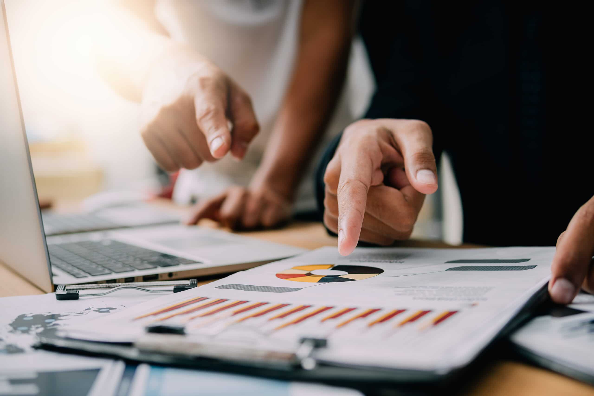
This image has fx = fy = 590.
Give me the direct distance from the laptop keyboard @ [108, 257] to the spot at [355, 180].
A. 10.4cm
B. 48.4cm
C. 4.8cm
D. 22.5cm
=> D.
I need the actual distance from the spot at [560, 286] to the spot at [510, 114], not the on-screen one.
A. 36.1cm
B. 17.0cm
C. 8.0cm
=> A.
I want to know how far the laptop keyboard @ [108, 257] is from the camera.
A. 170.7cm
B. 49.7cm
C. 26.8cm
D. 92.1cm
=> B.
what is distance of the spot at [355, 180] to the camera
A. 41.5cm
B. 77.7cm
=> A.
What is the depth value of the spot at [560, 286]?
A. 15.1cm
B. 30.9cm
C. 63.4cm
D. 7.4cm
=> B.
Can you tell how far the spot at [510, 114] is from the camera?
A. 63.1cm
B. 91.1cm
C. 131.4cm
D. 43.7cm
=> A.
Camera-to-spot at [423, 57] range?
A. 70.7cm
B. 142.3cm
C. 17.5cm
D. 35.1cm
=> A.
